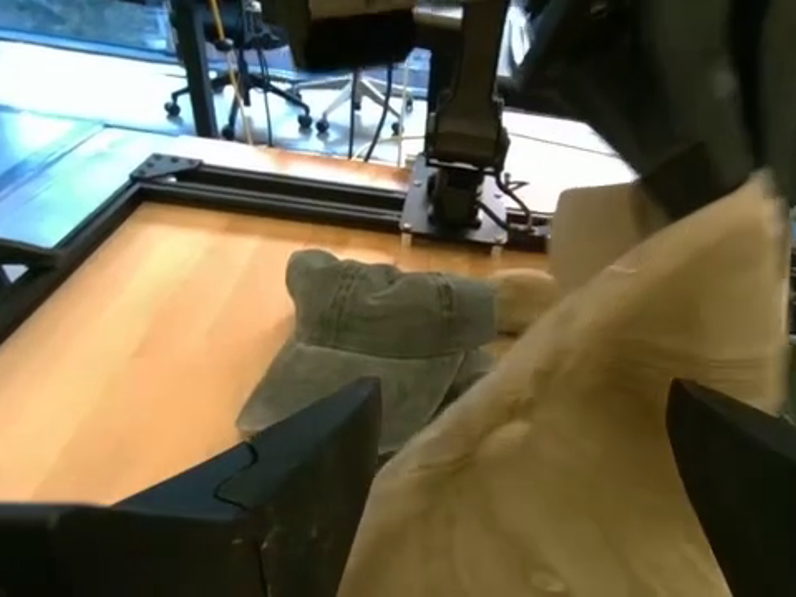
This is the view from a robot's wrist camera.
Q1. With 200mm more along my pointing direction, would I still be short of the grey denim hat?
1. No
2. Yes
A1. 2. Yes

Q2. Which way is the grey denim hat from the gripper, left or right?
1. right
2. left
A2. 2. left

